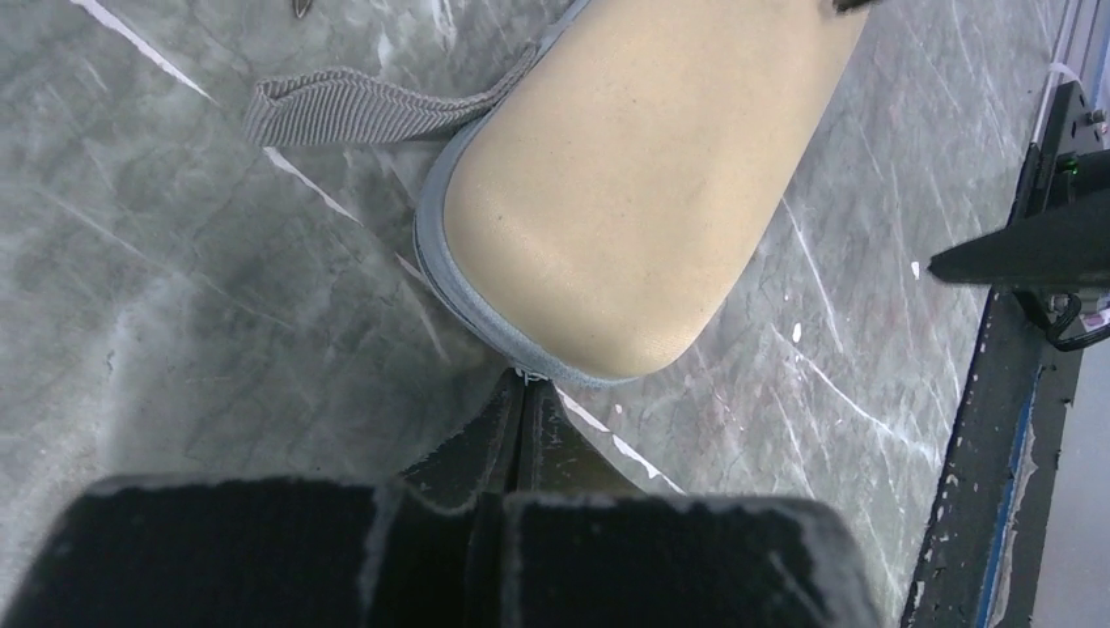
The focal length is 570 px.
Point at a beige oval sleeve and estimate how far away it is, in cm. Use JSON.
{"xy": [626, 166], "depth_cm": 12.1}
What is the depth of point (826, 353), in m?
0.241
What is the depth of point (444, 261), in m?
0.120
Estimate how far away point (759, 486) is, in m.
0.212
